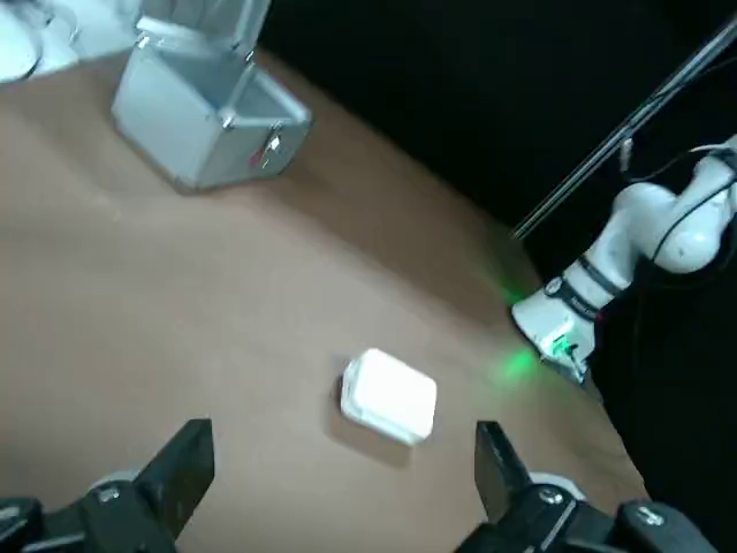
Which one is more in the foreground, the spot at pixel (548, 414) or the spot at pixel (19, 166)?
spot at pixel (19, 166)
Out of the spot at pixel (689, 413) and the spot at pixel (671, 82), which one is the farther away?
spot at pixel (671, 82)
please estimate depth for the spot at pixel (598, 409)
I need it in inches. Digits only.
37.6
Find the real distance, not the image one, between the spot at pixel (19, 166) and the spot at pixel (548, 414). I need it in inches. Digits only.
33.4
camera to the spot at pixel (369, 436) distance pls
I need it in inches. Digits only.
19.7
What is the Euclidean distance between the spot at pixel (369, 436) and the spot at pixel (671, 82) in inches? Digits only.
55.9
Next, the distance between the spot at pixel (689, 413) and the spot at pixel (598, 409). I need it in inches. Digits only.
6.7
